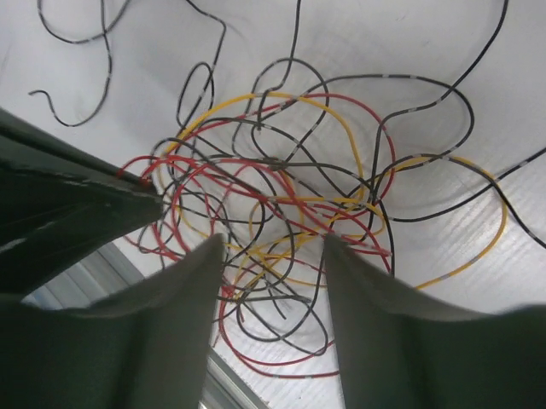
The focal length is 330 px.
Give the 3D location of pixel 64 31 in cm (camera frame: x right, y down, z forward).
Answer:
(-14.4, -11.8, 22.1)

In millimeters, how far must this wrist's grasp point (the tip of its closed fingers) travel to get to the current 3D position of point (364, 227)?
49

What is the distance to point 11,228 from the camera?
11.0 cm

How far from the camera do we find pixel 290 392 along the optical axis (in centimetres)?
19.6

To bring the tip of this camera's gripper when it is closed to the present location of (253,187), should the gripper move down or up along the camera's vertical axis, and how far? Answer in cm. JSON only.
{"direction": "up", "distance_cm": 2.8}

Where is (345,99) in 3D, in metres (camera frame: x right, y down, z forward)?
(0.034, -0.052, 0.162)

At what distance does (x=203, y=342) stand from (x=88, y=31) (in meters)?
0.215

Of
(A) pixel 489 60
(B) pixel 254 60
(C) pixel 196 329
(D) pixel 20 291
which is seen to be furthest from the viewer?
(B) pixel 254 60

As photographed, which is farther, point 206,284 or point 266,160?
point 266,160

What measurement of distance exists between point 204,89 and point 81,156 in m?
0.085

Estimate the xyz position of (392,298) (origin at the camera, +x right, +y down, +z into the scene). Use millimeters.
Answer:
(28, 22, 80)

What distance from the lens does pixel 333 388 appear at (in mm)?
186

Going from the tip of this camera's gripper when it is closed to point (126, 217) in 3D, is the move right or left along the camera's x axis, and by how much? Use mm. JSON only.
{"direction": "left", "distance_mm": 63}

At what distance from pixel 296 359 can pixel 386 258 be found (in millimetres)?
81

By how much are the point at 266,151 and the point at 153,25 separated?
0.104m

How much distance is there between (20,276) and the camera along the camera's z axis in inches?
4.67

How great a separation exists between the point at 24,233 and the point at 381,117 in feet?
0.505

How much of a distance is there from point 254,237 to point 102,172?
8.7 centimetres

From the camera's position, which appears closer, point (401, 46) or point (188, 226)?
point (401, 46)

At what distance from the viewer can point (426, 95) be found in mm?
150

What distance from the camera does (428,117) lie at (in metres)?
0.150

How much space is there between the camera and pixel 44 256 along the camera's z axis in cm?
12.4

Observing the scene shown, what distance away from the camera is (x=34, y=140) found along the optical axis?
0.114 meters

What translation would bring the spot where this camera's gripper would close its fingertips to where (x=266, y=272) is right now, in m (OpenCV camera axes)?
(-0.005, 0.020, 0.041)

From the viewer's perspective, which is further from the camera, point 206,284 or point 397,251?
point 397,251

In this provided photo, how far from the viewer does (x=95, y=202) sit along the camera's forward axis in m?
0.126

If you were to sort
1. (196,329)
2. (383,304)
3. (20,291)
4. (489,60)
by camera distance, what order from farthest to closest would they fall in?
(489,60), (20,291), (196,329), (383,304)
